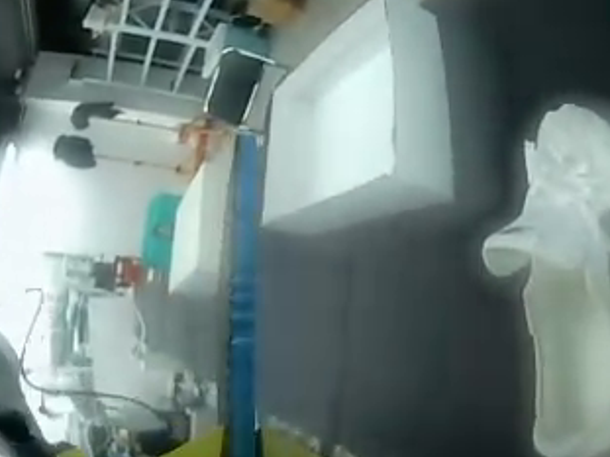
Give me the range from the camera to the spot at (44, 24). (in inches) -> 156.2in
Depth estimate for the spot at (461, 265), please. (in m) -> 0.459m
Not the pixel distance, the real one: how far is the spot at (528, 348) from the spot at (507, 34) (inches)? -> 14.1in
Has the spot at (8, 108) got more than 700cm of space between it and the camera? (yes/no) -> no
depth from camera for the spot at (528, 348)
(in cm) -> 35.6cm
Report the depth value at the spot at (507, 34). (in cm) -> 42.7cm
